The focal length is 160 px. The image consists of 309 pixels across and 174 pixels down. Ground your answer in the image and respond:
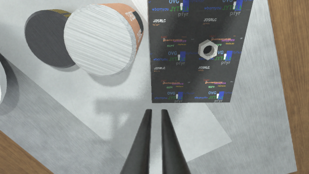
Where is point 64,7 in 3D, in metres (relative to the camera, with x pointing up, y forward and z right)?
(0.121, 0.248, -0.138)

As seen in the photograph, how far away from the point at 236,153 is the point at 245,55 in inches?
9.72

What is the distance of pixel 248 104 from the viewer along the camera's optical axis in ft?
1.07

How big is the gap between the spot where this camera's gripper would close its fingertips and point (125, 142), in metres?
0.25

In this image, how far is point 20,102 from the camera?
33.1 cm

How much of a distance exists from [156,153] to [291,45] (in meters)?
1.15

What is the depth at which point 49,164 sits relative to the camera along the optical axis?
420 millimetres

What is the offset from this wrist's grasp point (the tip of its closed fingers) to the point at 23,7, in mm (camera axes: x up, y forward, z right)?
(146, 92, -202)

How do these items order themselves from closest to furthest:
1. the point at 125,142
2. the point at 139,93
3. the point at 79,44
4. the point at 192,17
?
the point at 79,44, the point at 192,17, the point at 139,93, the point at 125,142

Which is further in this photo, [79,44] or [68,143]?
[68,143]

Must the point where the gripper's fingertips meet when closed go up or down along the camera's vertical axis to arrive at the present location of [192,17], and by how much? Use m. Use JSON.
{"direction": "up", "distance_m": 0.128}

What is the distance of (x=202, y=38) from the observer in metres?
0.26

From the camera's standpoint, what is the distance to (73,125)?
35.8 centimetres

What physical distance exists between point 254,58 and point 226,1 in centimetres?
11.3

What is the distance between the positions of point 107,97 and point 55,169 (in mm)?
278

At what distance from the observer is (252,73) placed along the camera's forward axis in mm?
294

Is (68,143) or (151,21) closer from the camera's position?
(151,21)

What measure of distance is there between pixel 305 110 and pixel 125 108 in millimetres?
1538

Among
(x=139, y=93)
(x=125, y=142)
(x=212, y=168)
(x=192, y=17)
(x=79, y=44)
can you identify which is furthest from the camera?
(x=212, y=168)

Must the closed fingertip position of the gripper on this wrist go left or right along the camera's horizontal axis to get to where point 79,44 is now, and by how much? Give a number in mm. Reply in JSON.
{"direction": "left", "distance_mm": 78}

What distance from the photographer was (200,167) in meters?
0.42

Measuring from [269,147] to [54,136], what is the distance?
0.50m

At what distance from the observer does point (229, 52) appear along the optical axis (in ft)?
0.87

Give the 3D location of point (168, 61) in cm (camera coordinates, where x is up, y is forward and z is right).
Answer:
(4.2, 27.5, 2.3)

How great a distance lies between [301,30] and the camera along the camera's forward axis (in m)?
0.98

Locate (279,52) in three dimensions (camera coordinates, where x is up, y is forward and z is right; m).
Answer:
(0.222, 1.048, 0.800)

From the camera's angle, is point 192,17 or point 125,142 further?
point 125,142
